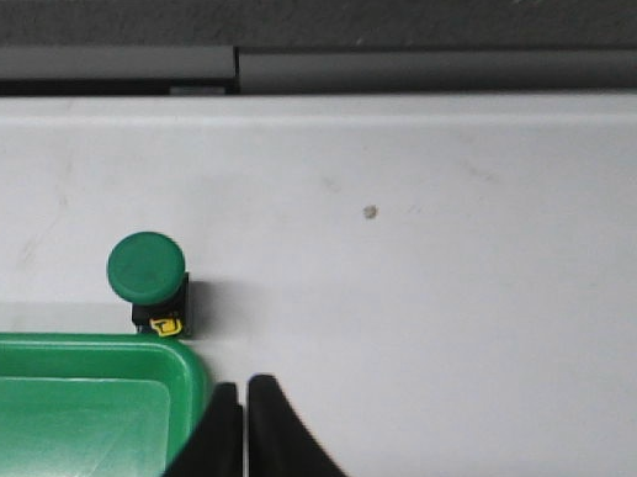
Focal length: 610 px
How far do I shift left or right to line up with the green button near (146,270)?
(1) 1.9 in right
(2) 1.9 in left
(2)
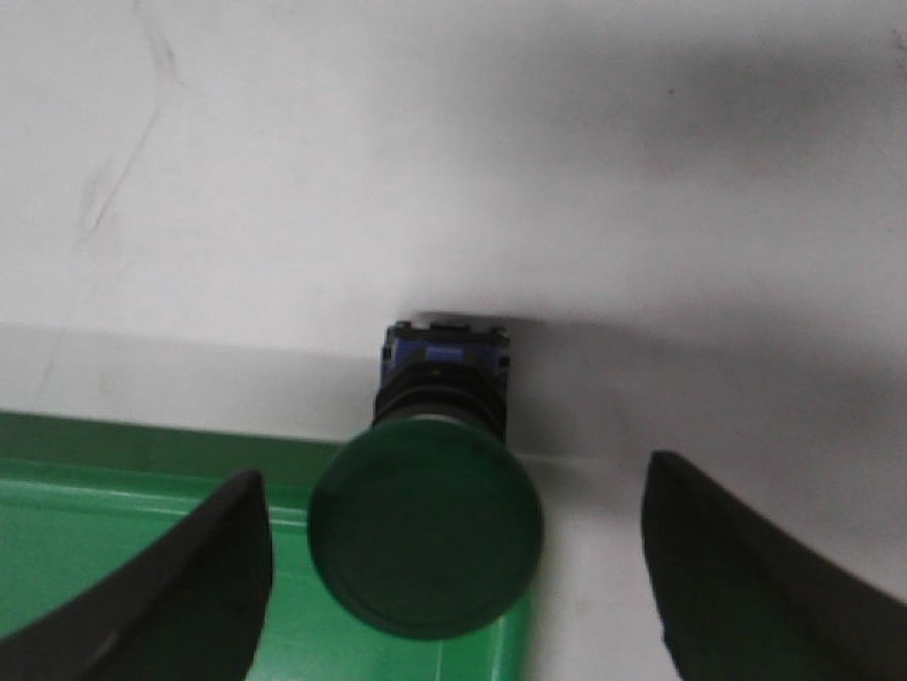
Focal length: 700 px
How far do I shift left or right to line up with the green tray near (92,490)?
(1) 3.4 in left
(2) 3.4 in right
(1)
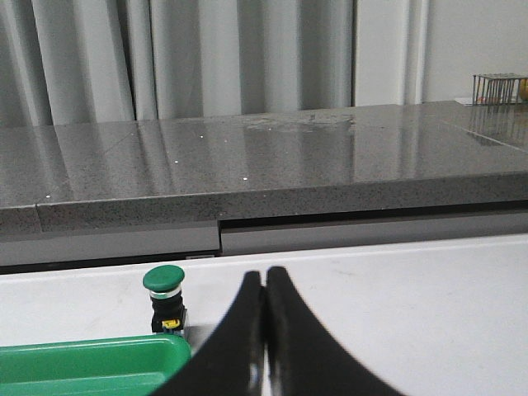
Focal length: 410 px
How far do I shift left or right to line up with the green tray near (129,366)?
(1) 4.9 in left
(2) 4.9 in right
(1)
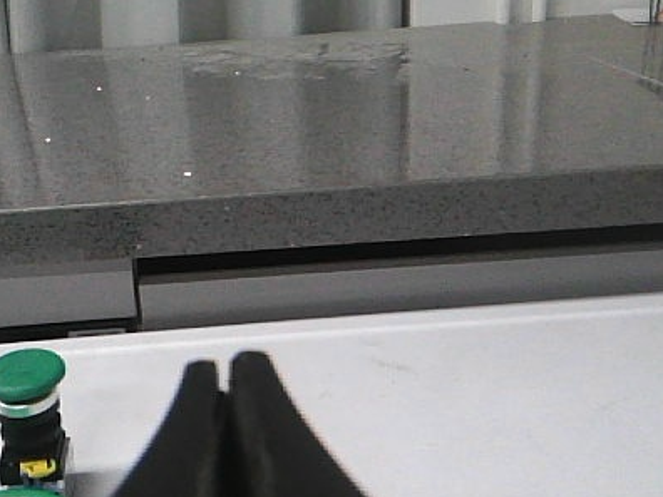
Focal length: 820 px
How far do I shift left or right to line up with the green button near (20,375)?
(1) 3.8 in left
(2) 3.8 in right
(1)
